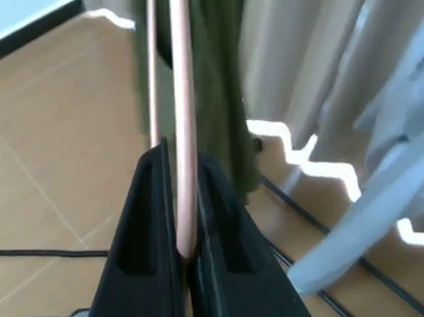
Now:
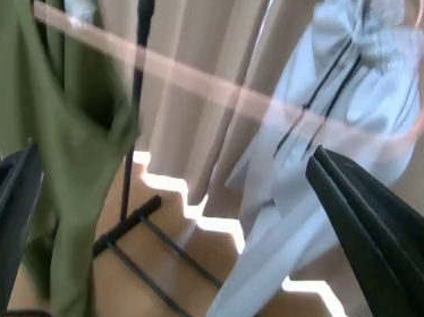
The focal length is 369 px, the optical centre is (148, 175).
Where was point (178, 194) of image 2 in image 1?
[279, 138]
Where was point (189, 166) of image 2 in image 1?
[291, 107]
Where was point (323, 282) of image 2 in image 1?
out of view
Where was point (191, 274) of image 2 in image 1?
[295, 221]
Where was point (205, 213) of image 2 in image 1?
[312, 157]
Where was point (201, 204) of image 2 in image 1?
[306, 148]
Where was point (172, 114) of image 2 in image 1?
[276, 48]
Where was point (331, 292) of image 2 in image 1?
out of view
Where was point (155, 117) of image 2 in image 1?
[256, 53]
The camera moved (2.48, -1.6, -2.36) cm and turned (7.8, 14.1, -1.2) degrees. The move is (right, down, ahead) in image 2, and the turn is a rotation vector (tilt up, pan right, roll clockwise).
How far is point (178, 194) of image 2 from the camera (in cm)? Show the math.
Same point in image 1: (279, 138)
Lens distortion: small
Corrected for the turn = (279, 138) rotated by (-7.8, -14.1, 1.2) degrees = (183, 191)
Parallax in x = 183 − 178 = 5 px, too small to triangulate
Depth by eye ≈ 135.0 cm
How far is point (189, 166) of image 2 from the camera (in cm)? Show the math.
Same point in image 1: (291, 107)
Lens distortion: small
Corrected for the turn = (291, 107) rotated by (-7.8, -14.1, 1.2) degrees = (193, 163)
Parallax in x = 193 − 189 = 4 px, too small to triangulate
Depth by eye ≈ 127.4 cm
